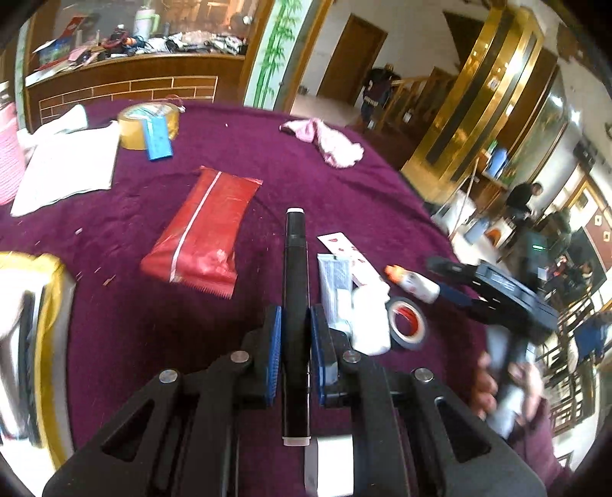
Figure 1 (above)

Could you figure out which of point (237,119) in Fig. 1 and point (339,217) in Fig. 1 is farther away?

Comparing point (339,217) in Fig. 1 and point (237,119) in Fig. 1, the more distant object is point (237,119) in Fig. 1.

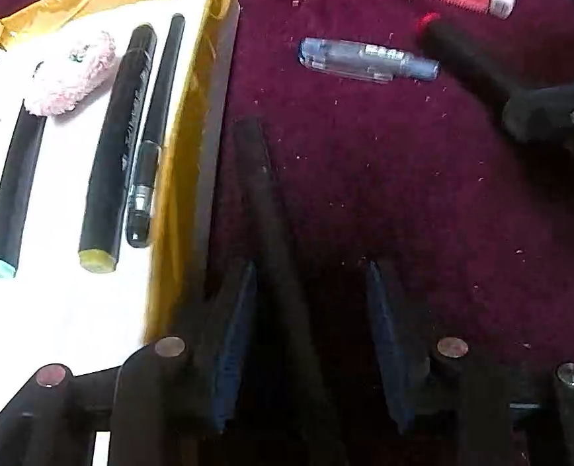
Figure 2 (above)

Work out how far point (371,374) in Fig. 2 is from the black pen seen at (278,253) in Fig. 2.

The distance separating point (371,374) in Fig. 2 and the black pen seen at (278,253) in Fig. 2 is roughly 5.1 cm.

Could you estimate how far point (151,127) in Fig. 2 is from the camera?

Point (151,127) in Fig. 2 lies at roughly 17.1 cm from the camera.

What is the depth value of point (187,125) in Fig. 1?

From where the picture was taken, point (187,125) in Fig. 1 is about 37.6 cm away.

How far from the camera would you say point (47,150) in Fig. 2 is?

The z-distance from the camera to point (47,150) in Fig. 2 is 18.8 cm.

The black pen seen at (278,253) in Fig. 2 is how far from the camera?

Relative to the camera, the black pen seen at (278,253) in Fig. 2 sits at a depth of 13.8 cm.

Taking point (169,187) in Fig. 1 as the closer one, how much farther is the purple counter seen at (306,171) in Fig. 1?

Compared with point (169,187) in Fig. 1, the purple counter seen at (306,171) in Fig. 1 is farther from the lens by 11.7 cm.

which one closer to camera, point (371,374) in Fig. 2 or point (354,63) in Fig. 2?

Looking at point (371,374) in Fig. 2 and point (354,63) in Fig. 2, the camera sits closer to point (371,374) in Fig. 2.

